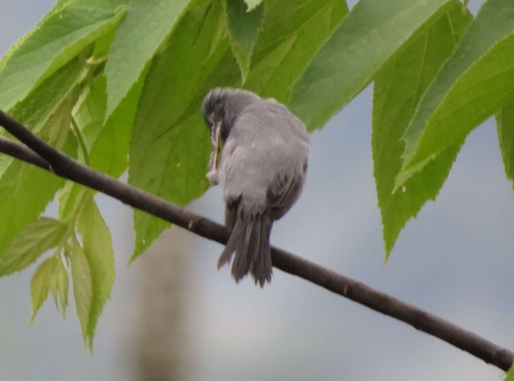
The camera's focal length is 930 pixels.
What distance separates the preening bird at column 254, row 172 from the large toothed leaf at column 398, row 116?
Close to 9.9 cm.
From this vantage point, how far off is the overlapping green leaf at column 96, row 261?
Estimated at 42.1 cm.
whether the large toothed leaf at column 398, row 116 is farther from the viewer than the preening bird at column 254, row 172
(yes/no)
No
